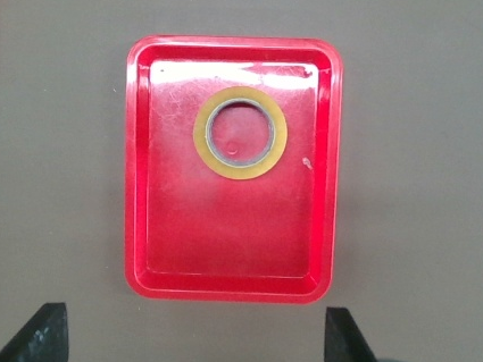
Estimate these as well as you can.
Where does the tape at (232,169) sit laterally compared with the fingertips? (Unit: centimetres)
It's 1.8 cm to the right.
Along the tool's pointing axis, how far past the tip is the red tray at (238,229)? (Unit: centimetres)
41.3 cm along the approach axis.
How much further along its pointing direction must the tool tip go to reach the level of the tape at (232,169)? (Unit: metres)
0.367 m forward.
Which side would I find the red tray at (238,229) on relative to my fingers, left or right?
My answer: right.
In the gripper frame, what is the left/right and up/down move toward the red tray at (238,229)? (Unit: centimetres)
Go 2.7 cm to the right and 8.5 cm down.
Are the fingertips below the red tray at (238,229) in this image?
Yes.
